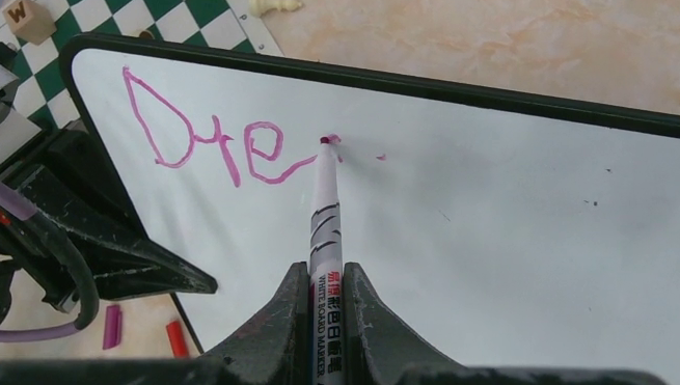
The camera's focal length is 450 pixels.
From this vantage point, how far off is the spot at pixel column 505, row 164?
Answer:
Around 164 millimeters.
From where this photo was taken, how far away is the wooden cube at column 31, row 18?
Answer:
459 millimeters or so.
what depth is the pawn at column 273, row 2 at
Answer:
Estimated at 427 millimeters.
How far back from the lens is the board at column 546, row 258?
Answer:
Close to 190 millimeters.
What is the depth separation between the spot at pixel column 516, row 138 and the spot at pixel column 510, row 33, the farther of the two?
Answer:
Roughly 225 millimeters farther from the camera.
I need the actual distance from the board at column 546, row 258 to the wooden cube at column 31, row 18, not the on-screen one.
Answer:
It comes to 525 millimeters.
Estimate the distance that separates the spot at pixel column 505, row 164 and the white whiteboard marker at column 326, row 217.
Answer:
Best guess: 71 millimeters.
